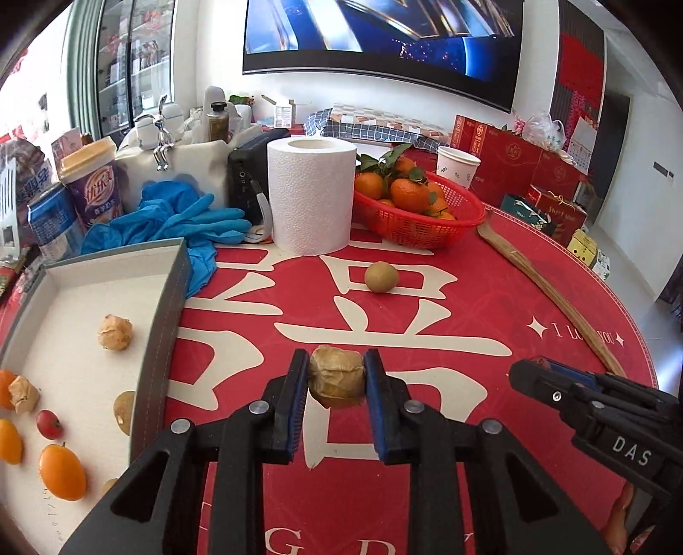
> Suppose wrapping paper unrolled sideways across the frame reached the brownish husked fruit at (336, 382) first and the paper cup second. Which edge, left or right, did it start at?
Left
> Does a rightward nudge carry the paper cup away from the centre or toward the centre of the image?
Away from the centre
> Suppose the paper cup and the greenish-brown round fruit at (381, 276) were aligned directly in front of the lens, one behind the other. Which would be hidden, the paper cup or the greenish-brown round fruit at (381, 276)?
The paper cup
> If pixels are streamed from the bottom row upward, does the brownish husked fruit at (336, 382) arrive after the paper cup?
No
